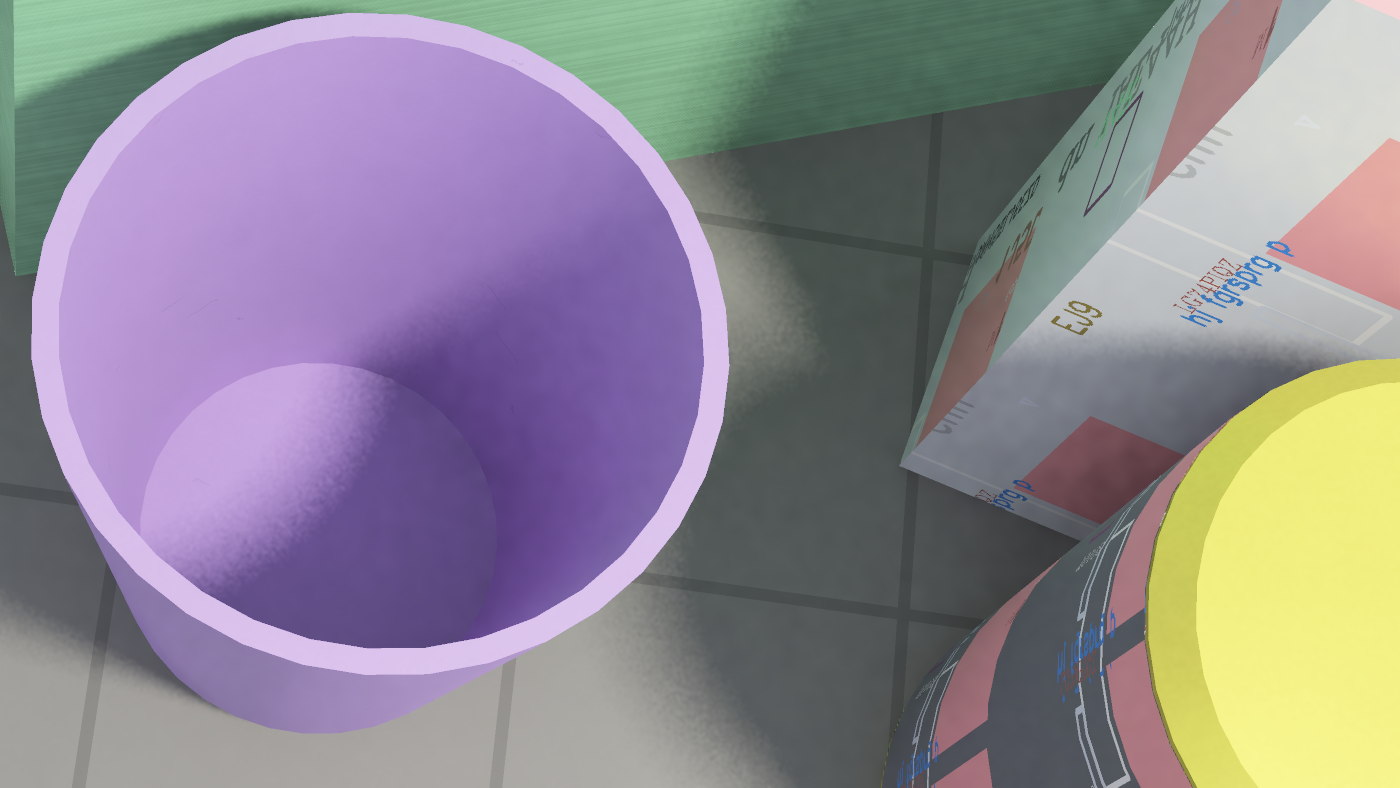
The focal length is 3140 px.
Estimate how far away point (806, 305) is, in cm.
47.1
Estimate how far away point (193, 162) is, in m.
0.379
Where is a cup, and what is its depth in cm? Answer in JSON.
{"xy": [374, 362], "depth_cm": 44.7}
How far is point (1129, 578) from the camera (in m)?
0.348
